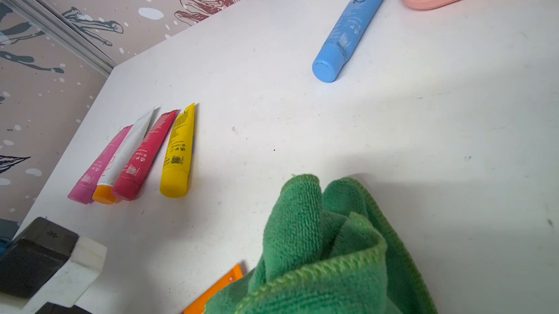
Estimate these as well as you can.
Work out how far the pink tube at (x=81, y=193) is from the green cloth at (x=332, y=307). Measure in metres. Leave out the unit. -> 0.463
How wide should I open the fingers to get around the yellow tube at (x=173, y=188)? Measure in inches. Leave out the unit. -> 1.2
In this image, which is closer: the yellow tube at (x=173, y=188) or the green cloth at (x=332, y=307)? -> green cloth
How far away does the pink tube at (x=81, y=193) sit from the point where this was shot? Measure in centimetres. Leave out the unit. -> 36.3
